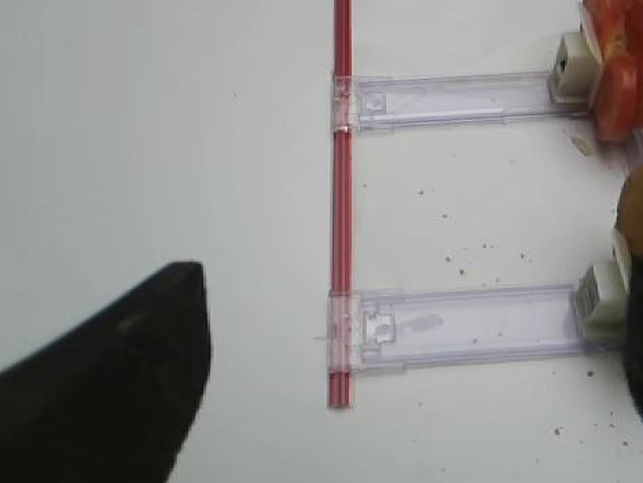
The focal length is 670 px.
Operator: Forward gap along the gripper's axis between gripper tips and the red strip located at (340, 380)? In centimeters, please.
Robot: 15 centimeters
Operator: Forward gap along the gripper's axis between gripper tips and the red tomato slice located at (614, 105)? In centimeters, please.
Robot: 23 centimeters
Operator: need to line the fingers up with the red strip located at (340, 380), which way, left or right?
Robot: left
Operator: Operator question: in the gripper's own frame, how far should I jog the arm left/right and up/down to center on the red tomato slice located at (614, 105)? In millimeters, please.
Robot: 104 millimeters to the right, 35 millimeters down
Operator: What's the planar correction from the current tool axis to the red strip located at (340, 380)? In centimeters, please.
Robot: 3 centimeters to the left, 15 centimeters down
